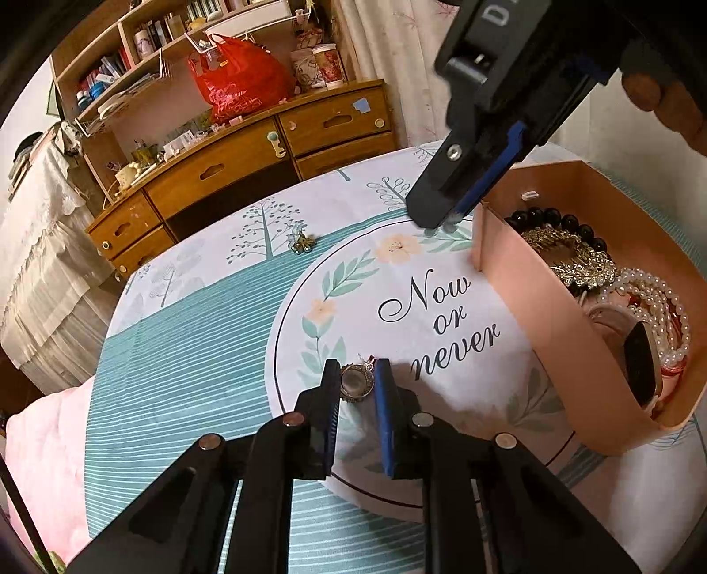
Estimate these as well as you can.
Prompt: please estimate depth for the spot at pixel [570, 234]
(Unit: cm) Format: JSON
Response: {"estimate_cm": 14.4}

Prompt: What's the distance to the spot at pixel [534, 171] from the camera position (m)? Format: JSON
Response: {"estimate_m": 0.144}

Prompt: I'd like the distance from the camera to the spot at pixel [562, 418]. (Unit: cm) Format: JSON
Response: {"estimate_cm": 9.0}

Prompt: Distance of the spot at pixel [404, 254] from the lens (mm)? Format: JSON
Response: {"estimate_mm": 185}

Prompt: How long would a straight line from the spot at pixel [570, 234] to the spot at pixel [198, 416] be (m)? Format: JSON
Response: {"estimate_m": 0.279}

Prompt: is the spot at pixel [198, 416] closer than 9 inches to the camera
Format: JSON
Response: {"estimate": true}

